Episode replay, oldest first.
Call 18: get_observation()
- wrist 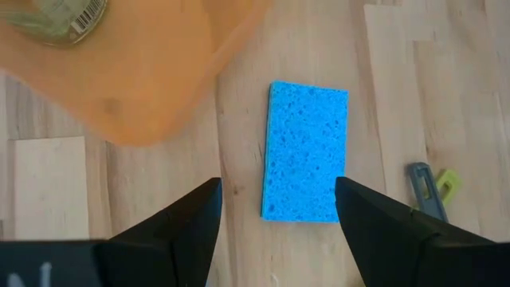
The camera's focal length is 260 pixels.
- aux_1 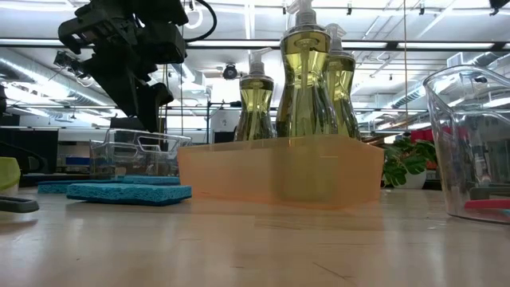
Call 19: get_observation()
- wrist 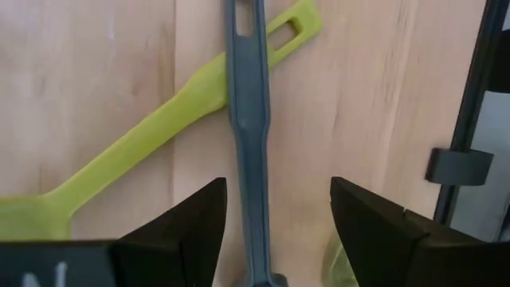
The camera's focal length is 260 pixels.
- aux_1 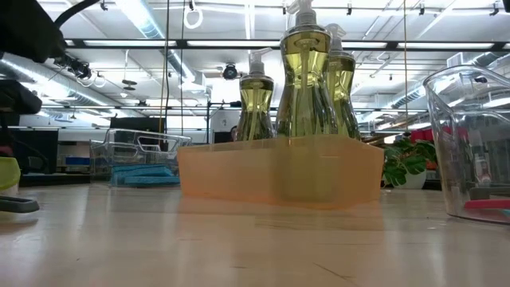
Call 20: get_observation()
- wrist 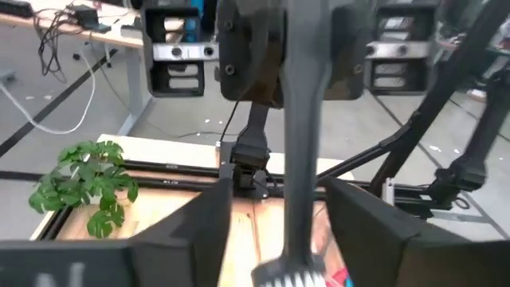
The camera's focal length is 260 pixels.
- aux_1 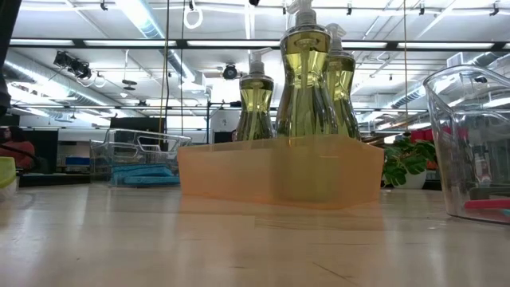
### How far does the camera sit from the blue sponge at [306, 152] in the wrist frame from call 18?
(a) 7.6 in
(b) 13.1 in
(a)

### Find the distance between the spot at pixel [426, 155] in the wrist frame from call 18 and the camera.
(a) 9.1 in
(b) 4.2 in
(a)

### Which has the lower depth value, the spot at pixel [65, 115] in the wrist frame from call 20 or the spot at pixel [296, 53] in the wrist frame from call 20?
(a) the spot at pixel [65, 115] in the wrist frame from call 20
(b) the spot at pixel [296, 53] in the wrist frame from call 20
(b)

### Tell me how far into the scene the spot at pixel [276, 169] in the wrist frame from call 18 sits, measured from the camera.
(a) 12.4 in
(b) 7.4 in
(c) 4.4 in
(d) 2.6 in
(b)

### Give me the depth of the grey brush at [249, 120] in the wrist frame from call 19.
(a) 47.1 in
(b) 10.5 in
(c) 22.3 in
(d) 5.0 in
(d)

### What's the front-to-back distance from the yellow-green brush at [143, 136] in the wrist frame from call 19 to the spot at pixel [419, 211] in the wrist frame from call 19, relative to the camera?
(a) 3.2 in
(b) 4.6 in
(a)

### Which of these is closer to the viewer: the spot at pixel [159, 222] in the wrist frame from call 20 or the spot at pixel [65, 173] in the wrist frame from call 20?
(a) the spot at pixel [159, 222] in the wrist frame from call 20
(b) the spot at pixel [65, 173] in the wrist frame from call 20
(a)

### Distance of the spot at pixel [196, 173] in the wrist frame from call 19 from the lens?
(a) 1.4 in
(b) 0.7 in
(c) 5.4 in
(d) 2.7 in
(c)

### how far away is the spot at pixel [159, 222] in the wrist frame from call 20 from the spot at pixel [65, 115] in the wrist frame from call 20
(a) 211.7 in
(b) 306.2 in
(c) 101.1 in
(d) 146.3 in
(c)

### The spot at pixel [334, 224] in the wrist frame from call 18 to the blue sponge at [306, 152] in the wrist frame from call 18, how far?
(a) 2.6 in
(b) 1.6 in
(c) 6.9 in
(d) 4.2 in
(a)

